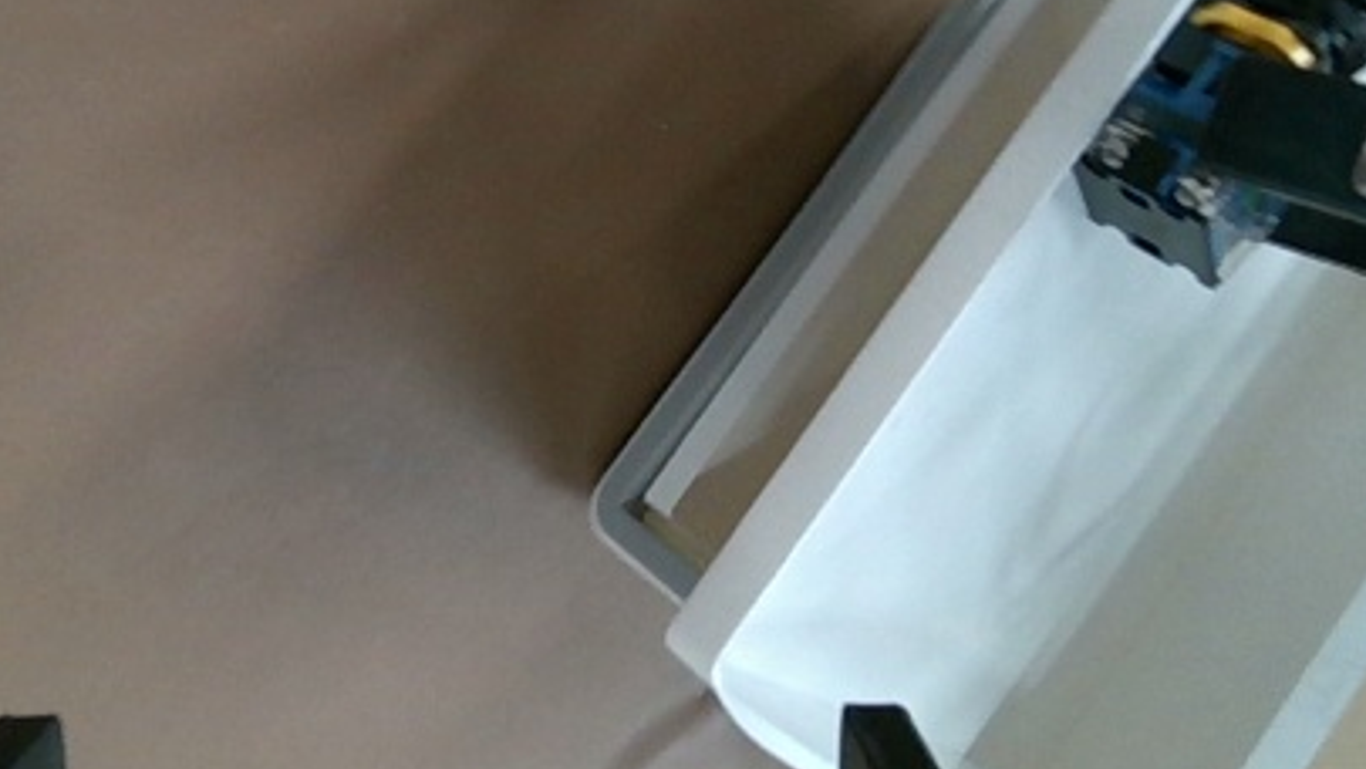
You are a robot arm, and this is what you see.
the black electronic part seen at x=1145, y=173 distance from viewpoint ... 11.0 in
